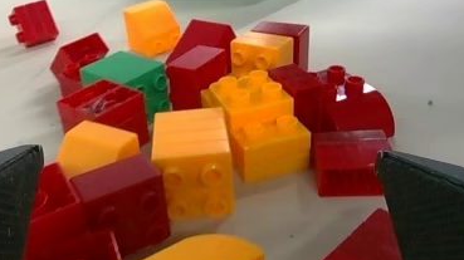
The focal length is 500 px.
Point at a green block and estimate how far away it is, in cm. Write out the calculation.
Location: (127, 69)
Edges: (98, 60), (169, 99)
Size in the image = sqrt((169 - 98)^2 + (99 - 60)^2) = 81 px
Physical size ≈ 4.9 cm
Depth = focal length * physical size / size in the image = 500 * 4.9 / 81 = 30.2 cm
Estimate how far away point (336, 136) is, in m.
0.23
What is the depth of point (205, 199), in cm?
21.1
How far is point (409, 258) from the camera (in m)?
0.09
